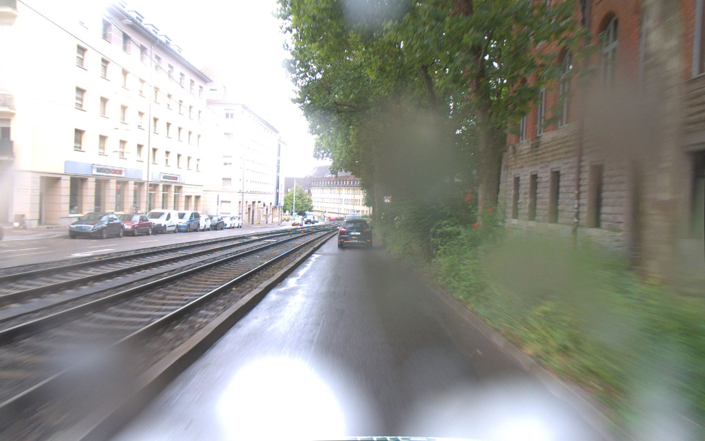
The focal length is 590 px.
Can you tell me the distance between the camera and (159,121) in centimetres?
5745

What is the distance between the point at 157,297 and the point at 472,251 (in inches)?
246

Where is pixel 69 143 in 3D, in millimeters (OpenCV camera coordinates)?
(-19444, -4690, 39861)

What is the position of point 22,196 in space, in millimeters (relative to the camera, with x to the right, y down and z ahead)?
(-20147, -1154, 35603)

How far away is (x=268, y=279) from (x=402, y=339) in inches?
294

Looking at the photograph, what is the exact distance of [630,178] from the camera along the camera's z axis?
1615 cm

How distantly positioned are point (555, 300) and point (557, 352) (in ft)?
3.10

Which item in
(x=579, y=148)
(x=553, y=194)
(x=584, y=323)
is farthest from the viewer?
(x=553, y=194)

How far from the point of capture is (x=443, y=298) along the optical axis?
11595mm

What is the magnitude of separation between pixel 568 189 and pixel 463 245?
30.7ft

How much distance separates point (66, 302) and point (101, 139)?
127 ft

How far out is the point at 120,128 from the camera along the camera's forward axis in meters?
48.1

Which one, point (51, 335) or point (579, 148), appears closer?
point (51, 335)

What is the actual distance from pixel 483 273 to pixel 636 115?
836 cm

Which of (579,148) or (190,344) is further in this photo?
(579,148)

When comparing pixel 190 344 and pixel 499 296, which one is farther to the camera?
pixel 499 296

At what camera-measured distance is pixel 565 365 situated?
5.58m

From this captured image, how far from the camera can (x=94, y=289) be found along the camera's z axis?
11870 millimetres

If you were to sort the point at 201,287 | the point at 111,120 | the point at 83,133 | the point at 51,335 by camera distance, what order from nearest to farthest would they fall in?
the point at 51,335, the point at 201,287, the point at 83,133, the point at 111,120

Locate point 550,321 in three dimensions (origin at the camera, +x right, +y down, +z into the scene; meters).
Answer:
(2.08, 1.08, 6.38)

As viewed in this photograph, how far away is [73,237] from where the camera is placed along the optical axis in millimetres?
33150

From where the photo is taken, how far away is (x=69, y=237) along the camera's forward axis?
33720 mm

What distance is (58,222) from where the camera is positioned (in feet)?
129
